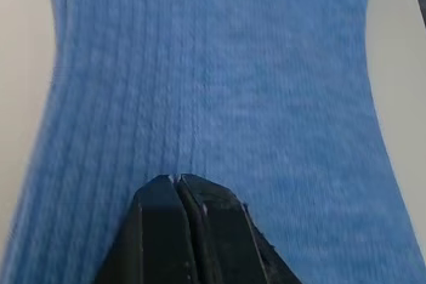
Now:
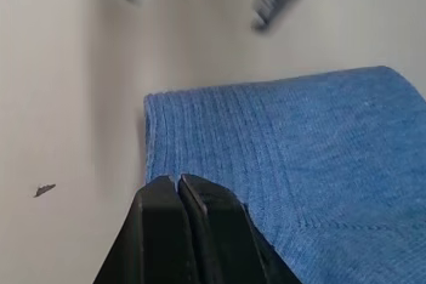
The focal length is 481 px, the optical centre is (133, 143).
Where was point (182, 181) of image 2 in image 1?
on the gripper
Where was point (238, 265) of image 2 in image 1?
on the gripper
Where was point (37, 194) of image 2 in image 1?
out of view
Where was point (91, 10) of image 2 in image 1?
out of view
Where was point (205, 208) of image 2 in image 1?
on the gripper
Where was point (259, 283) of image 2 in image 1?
on the gripper
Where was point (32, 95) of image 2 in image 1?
out of view
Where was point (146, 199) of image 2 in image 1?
on the gripper
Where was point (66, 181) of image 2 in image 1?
out of view
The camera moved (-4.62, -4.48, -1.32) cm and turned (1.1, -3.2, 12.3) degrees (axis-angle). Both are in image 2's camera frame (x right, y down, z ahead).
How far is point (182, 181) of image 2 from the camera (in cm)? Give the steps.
In image 1: it moves with the camera, so can't triangulate
Estimated depth ≈ 8.9 cm
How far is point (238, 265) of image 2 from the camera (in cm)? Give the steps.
In image 1: it moves with the camera, so can't triangulate
Estimated depth ≈ 6.5 cm
